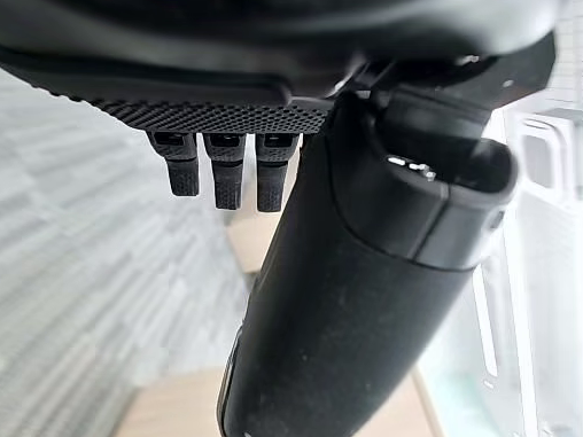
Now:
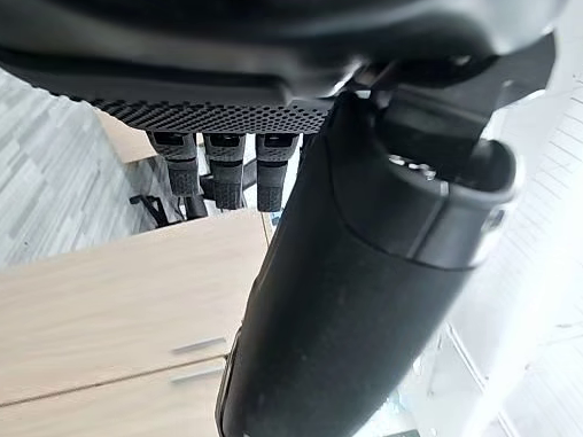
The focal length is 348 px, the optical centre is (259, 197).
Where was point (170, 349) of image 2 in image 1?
out of view
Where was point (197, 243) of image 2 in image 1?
hidden
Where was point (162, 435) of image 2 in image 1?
out of view
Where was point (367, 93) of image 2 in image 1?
on the gripper
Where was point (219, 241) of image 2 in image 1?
hidden
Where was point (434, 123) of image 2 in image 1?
on the gripper
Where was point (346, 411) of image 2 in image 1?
on the gripper
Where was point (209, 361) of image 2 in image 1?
out of view
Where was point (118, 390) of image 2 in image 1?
out of view
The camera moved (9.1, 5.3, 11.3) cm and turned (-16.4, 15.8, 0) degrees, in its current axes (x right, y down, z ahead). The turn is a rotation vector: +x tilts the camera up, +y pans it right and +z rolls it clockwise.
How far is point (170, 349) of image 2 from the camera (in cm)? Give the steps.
Match in image 1: out of view, so can't triangulate
Depth: about 67.0 cm
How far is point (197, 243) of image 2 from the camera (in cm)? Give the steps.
Match in image 1: hidden, so can't triangulate
Depth: about 85.3 cm
